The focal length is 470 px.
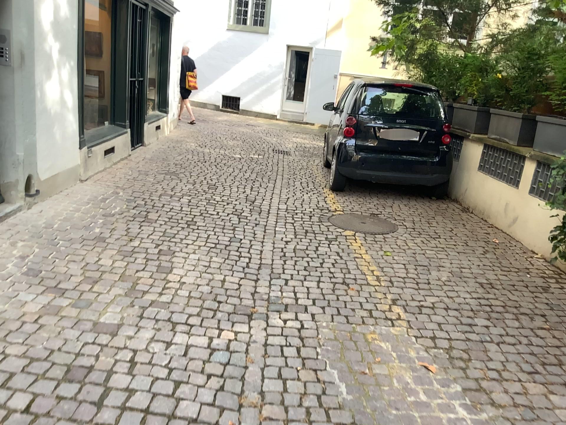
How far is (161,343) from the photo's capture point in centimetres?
245

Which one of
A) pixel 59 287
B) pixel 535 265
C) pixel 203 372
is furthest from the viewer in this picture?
pixel 535 265

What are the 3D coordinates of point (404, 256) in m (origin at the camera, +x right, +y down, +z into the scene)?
(1.11, 0.39, 4.12)

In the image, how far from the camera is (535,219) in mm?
4695

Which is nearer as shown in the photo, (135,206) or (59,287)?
(59,287)

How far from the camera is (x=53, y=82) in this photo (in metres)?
4.33

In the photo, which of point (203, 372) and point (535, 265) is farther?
point (535, 265)

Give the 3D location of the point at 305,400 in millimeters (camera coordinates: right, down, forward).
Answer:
(122, 858, 2150)

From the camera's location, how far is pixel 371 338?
2.73 metres

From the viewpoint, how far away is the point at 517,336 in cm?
289

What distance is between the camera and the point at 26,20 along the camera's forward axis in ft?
12.2

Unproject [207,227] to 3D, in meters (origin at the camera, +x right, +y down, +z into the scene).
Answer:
(-0.65, 0.14, 4.34)

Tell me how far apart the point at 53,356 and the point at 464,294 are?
2.71m

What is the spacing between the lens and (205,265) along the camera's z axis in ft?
11.5

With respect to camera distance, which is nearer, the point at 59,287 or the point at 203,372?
the point at 203,372

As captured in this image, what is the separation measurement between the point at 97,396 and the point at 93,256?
155cm

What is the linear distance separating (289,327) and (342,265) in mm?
1151

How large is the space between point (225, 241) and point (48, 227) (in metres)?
1.42

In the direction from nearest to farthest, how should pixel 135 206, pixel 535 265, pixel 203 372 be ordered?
pixel 203 372 < pixel 535 265 < pixel 135 206

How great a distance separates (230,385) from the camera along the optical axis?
7.23ft

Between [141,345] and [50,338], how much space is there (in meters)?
0.44

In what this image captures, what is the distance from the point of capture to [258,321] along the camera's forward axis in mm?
2814

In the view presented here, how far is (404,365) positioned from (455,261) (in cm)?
189
